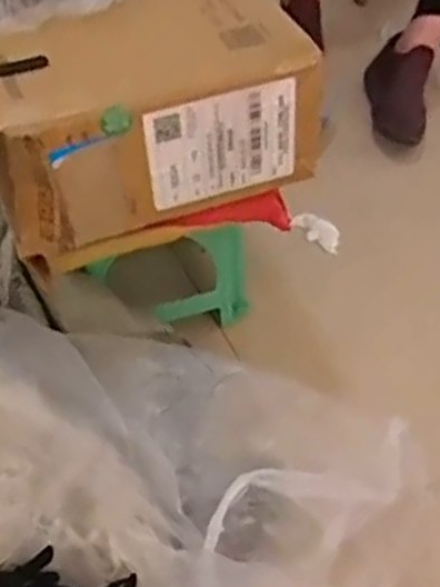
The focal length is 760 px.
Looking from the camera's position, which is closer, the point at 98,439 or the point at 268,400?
the point at 98,439

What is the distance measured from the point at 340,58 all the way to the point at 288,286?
2.172 feet

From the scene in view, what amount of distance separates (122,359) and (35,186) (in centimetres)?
19.4

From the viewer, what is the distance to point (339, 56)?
1591 millimetres

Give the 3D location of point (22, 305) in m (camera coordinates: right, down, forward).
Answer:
(-0.230, 0.019, 0.909)

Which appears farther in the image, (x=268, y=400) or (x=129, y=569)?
(x=268, y=400)

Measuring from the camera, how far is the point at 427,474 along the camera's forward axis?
2.749 feet

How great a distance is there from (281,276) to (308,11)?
0.636 meters

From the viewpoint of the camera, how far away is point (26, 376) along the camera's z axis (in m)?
0.751

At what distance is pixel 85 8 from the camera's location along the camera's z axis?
2.856ft

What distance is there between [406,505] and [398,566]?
72 mm

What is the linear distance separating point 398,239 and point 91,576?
0.686m

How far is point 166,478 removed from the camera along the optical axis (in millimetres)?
740

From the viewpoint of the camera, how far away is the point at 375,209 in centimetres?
119.9

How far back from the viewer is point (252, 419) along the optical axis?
797 millimetres

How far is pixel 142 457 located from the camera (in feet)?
2.444

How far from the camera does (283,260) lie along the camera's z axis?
1.132m

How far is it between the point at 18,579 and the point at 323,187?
2.571 ft

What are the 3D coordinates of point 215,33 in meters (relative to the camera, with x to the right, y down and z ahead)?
(-0.003, -0.239, 0.789)

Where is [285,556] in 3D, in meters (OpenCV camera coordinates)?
(0.069, 0.281, 0.773)
